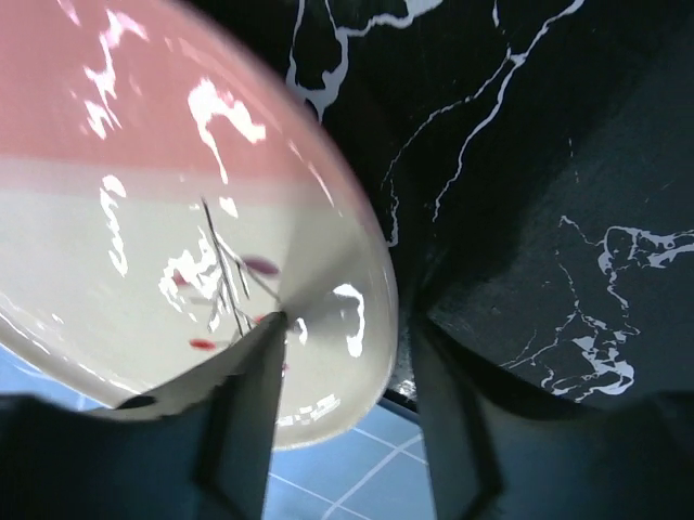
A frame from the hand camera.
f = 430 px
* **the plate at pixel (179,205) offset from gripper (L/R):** 0.055 meters left
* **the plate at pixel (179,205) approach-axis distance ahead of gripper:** 0.024 meters
